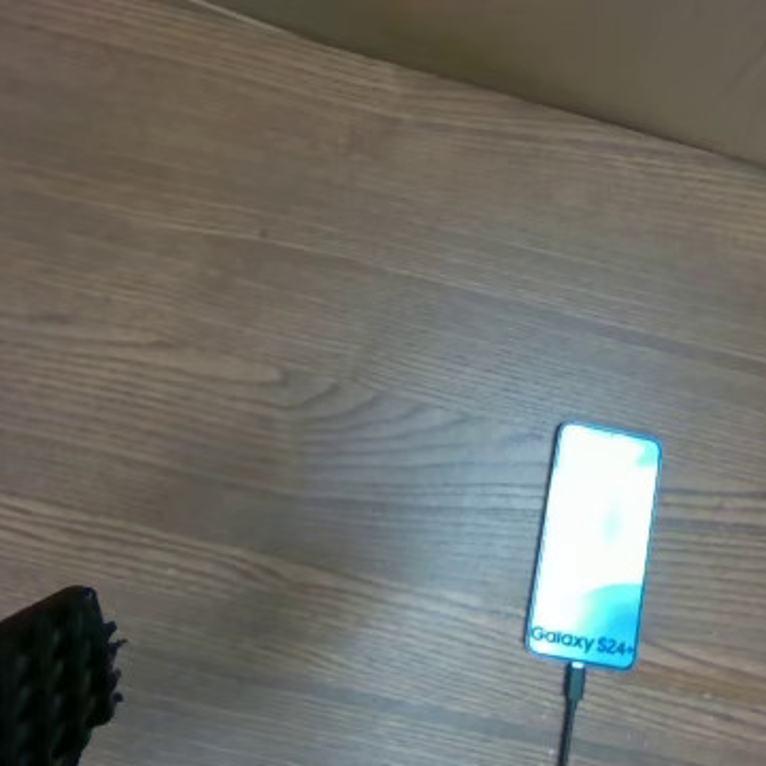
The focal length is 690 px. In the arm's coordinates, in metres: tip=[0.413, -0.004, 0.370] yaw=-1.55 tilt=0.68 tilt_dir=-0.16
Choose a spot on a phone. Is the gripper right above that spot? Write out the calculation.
Phone: pixel (607, 460)
Spot straight below the gripper: (356, 552)
Offset right in the picture ≈ 0.172 m
Offset up in the picture ≈ 0.064 m
Picture right, in the arm's axes = (cos(yaw), sin(yaw)) = (cos(-1.55), sin(-1.55)) = (0.021, -1.000)
Picture up, in the arm's axes = (-sin(yaw), cos(yaw)) = (1.000, 0.021)
Move = offset right × picture right + offset up × picture up = 0.172 × (0.021, -1.000) + 0.064 × (1.000, 0.021) = (0.068, -0.171) m
Goal = tip + move = (0.413, -0.004) + (0.068, -0.171) = (0.481, -0.175) m
Distance to move = √(0.068² + (-0.171)²) = 0.184 m
Lined up (within 0.02 m)? 0.184 ≥ 0.02, so no
